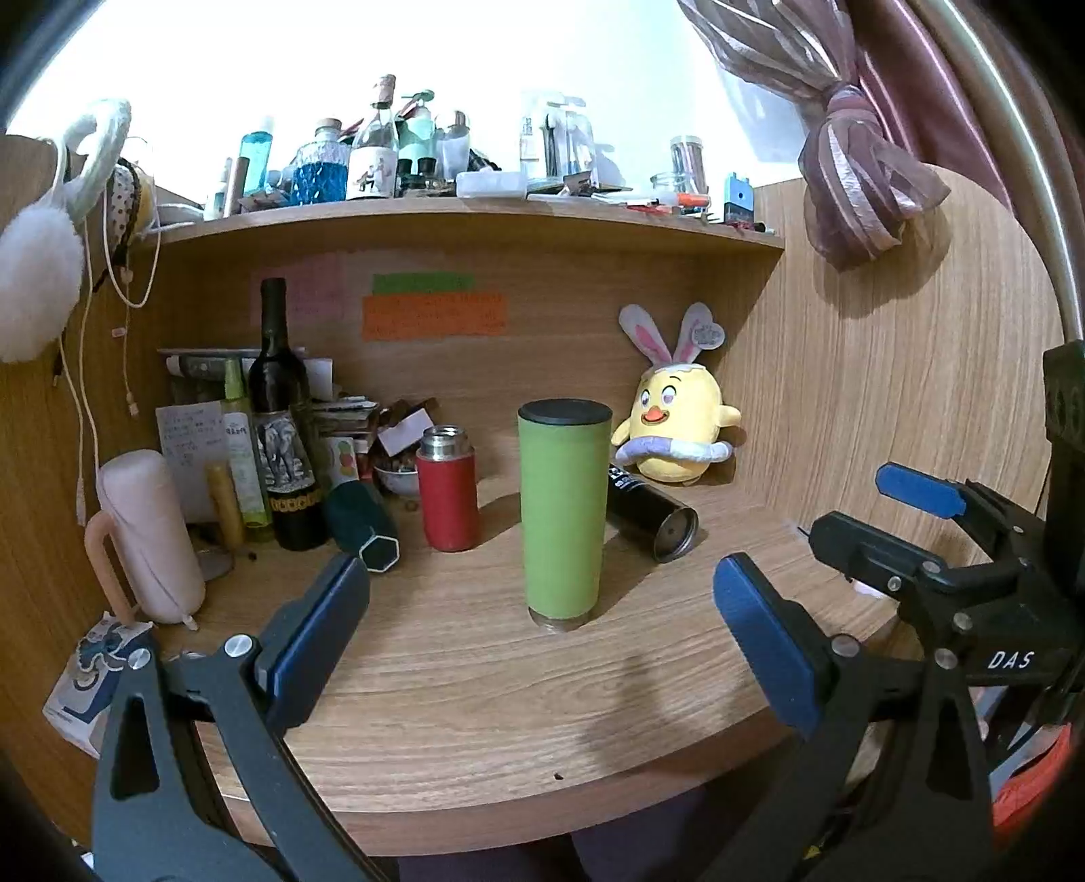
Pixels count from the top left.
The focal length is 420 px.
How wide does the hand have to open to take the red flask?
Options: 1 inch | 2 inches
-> 2 inches
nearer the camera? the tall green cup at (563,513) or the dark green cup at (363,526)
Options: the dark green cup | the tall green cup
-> the tall green cup
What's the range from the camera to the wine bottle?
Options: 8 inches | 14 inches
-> 14 inches
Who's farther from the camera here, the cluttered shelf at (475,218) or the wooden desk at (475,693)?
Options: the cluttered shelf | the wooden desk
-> the cluttered shelf
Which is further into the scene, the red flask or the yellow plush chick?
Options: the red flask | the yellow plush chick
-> the yellow plush chick
